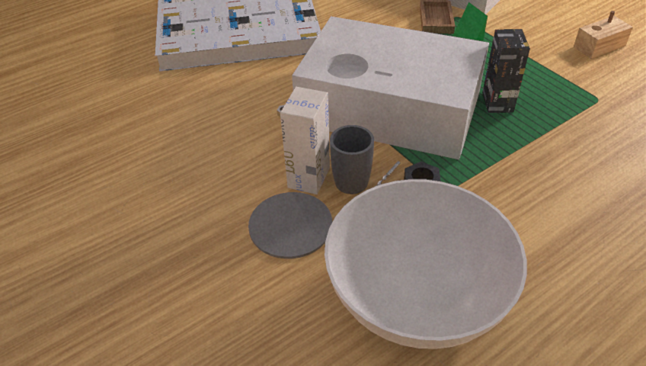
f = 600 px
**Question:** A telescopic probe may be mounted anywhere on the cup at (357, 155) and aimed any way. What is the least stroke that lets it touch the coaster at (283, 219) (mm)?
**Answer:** ~27 millimeters

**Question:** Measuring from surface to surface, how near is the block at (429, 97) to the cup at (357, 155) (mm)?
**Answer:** ~52 millimeters

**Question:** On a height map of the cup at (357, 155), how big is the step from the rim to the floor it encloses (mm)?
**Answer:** ~61 millimeters

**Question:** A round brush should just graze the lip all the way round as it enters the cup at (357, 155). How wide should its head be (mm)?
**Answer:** ~42 millimeters

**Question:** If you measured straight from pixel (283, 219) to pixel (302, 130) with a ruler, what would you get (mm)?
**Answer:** ~103 millimeters

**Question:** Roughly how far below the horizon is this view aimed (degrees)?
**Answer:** ~46 degrees

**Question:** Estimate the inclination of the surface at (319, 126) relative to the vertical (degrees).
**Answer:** ~0 degrees

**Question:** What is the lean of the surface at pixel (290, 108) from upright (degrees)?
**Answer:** ~90 degrees

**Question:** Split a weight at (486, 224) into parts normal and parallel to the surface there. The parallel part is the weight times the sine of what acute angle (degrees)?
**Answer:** ~69 degrees

